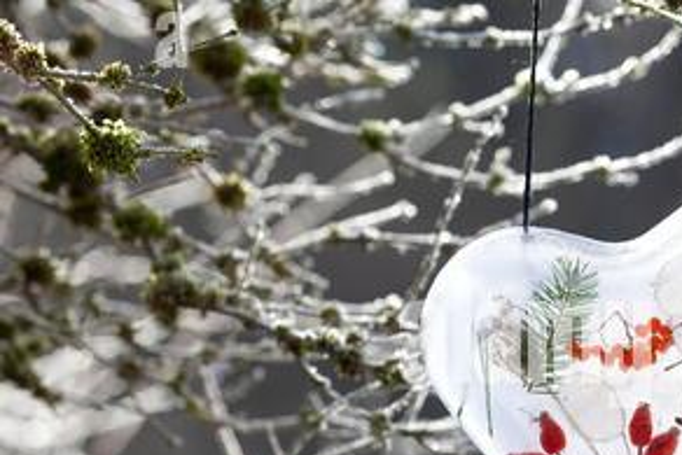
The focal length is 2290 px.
Work out how far the red berry cluster located at (557, 446) is from the camera's viewpoint. Report lengths in m. Just the number.
0.903
The pine sprig located at (557, 320): how wide (m)? Just the number.
0.023
Need to know how long the pine sprig located at (557, 320) is before moving on. Report lengths in m. Just the number.
0.053
